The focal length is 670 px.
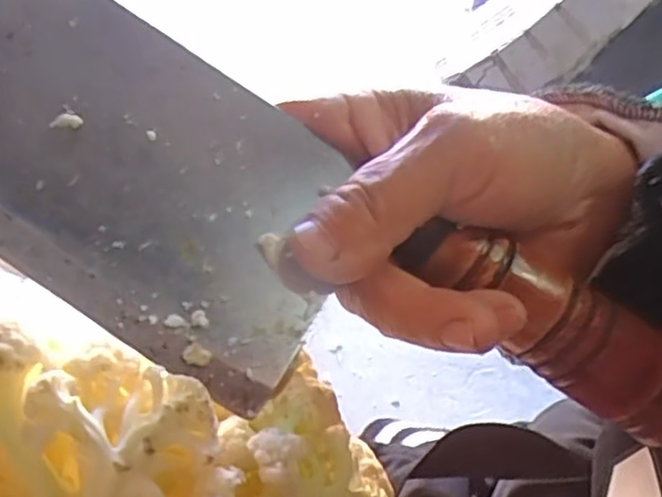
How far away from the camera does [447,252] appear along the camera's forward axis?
18.9 cm

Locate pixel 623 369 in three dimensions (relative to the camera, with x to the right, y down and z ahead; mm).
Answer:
(77, 32, 189)

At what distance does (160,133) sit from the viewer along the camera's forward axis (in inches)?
7.13

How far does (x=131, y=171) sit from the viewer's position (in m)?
0.173

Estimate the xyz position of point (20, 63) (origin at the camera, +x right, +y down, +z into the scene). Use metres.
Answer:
(-0.085, -0.051, 0.176)

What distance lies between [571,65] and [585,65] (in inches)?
1.07

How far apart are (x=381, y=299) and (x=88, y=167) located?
0.083 m

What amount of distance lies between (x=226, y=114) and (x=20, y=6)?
66 millimetres

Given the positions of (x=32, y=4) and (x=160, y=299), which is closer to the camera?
(x=160, y=299)

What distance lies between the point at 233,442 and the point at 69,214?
69mm

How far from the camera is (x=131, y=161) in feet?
0.571

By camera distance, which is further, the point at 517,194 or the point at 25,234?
the point at 517,194

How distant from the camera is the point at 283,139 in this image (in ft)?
0.641

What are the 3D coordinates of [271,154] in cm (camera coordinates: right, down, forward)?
(-1.8, -2.7, 19.1)

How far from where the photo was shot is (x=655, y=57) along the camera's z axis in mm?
1446

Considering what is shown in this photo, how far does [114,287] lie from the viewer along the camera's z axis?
157 mm

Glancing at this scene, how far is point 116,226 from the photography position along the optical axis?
0.536 feet

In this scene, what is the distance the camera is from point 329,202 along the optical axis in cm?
17.5

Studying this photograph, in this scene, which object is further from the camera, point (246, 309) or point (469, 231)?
point (469, 231)

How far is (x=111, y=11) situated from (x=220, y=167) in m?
0.062

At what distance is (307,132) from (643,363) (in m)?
0.111
